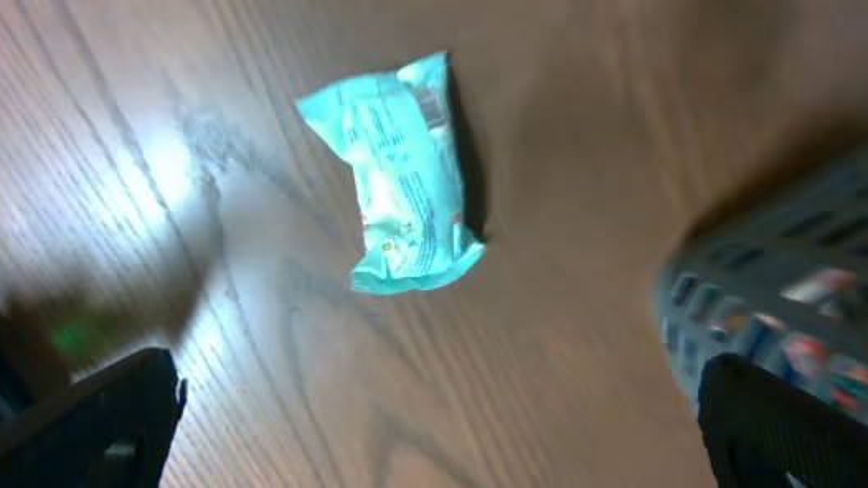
Prompt: Is the robot's tool lined up with the pale mint packet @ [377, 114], allowing 1 cm of error? Yes or no?
Response: no

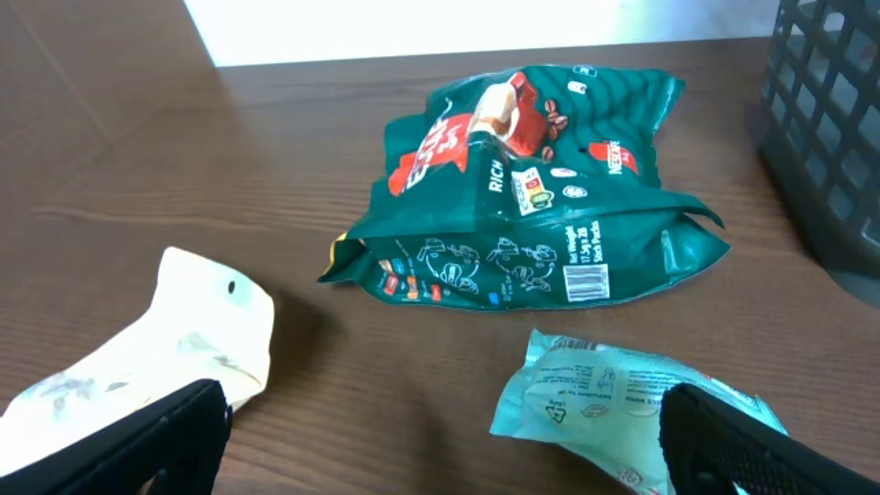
Prompt: Is the robot's tool lined up with the packet @ [524, 217], allowing 2 cm of error? Yes or no?
Response: no

